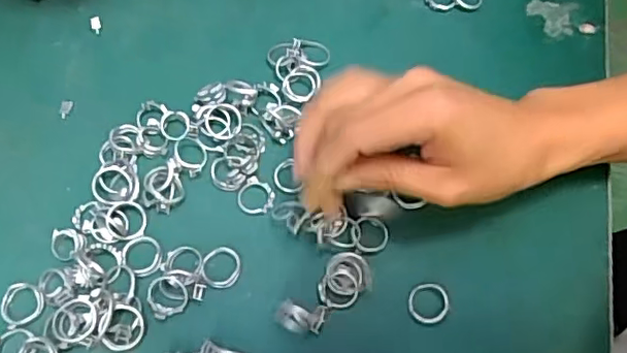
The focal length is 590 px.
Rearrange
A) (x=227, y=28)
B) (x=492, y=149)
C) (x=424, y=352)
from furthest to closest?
(x=227, y=28) → (x=424, y=352) → (x=492, y=149)

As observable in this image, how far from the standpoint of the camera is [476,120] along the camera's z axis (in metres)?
0.261

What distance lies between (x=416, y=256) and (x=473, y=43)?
0.506 feet

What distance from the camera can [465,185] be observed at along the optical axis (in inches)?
10.65

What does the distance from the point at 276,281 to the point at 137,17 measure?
0.676 feet

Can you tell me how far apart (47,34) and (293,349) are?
10.39 inches

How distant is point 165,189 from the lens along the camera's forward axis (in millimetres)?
335

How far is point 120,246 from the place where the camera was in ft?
1.055

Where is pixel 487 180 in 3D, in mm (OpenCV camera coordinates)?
(80, 2, 270)

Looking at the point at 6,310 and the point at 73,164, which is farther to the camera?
the point at 73,164

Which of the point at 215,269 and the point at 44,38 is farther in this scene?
the point at 44,38

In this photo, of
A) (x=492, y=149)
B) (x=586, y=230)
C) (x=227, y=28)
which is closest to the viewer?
(x=492, y=149)

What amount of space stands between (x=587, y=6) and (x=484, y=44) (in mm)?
80

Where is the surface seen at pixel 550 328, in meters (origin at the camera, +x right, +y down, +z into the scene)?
(0.123, 0.079, 0.306)

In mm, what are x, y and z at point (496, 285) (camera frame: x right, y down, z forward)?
(97, 58, 312)

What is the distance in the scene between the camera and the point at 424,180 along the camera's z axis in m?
0.275

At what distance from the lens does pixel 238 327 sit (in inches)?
12.03

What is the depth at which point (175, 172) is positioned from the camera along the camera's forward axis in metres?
0.338

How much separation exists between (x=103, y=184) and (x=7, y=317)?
0.277ft

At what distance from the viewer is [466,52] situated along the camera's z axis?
0.383m

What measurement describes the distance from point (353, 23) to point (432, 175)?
162 millimetres

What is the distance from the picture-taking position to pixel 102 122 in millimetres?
360

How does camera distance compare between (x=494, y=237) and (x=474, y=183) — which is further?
(x=494, y=237)
